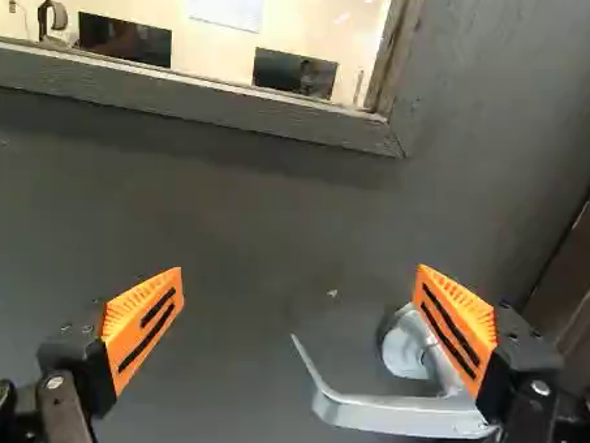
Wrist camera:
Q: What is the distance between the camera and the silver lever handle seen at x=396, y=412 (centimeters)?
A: 19.9 cm
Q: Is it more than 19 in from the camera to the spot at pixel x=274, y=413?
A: no
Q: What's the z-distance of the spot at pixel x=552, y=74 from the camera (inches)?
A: 7.3 in
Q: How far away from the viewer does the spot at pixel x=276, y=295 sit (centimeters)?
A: 25.0 cm
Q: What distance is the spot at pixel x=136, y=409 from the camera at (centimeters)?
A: 29.5 cm
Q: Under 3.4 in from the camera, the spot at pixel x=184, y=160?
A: no
